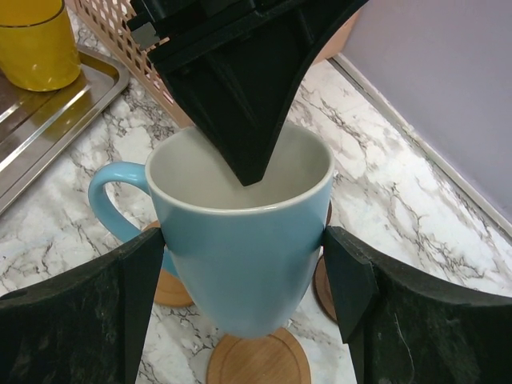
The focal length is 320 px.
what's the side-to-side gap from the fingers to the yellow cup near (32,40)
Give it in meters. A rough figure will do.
left: 0.22 meters
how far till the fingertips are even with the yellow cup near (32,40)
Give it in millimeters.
around 244 millimeters
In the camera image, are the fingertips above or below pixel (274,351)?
above
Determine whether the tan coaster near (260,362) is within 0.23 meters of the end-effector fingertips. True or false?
true
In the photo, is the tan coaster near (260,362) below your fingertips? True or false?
true
